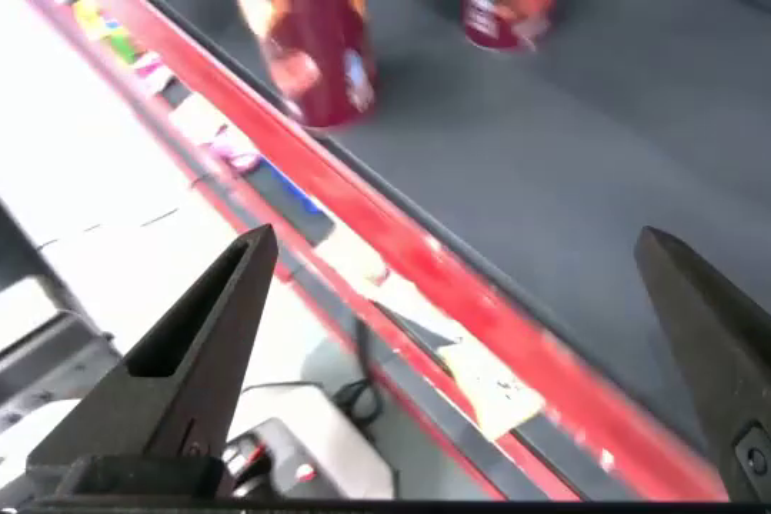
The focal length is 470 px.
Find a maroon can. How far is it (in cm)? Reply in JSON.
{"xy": [507, 23], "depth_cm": 30.4}
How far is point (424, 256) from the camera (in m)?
0.266
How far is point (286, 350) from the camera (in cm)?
117.4
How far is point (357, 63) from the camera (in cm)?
25.5
